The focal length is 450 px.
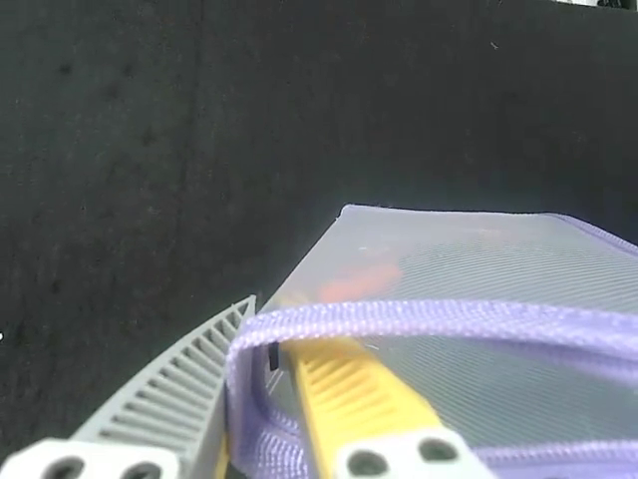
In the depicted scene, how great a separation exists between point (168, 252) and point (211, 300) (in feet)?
0.138

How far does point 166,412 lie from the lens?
0.083 meters

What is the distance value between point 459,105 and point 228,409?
0.276 meters

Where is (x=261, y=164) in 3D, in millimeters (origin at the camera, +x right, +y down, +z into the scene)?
(-38, -51, 303)

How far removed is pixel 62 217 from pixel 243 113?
136 millimetres

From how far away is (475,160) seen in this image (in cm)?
30.5

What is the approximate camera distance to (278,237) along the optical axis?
295 millimetres

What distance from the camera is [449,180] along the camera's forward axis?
11.90 inches

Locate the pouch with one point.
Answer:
(469, 268)

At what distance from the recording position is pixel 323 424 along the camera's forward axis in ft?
0.270

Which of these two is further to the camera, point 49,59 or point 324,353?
point 49,59

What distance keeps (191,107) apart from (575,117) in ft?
0.866

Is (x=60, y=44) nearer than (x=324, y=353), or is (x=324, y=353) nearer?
(x=324, y=353)

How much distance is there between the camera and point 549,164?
0.305 metres

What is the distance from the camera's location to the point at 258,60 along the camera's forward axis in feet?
1.035

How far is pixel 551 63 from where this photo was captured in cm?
31.7

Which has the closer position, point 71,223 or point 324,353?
point 324,353

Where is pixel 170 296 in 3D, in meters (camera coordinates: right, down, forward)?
(-0.094, 0.036, 0.287)
